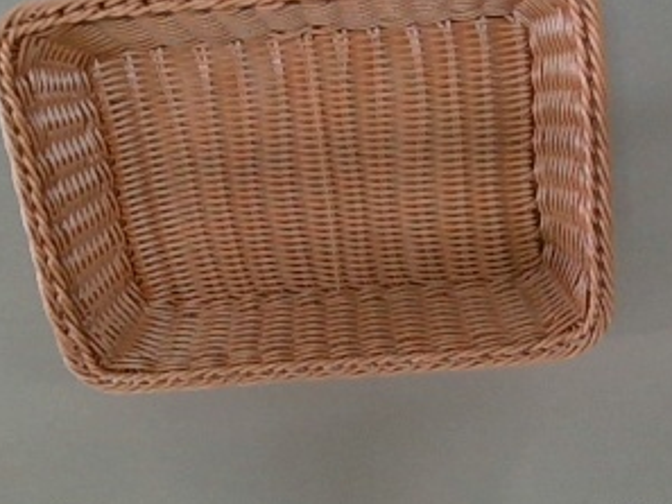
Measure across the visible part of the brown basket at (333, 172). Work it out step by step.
Real size ≈ 33.9 cm
Opposite edges: (20, 202), (606, 151)
Size in pixels = √((606 - 20)² + (202 - 151)²) = 588 px
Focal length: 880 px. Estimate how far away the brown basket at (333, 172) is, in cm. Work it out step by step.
Depth = focal length · real size / size in pixels = 880 · 33.9 / 588 = 50.7 cm
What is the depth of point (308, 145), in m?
0.560
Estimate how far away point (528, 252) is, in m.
0.574
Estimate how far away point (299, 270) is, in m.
0.582
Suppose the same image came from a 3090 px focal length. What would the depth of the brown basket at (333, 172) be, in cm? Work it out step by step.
Depth = focal length · real size / size in pixels = 3090 · 33.9 / 588 = 178.1 cm
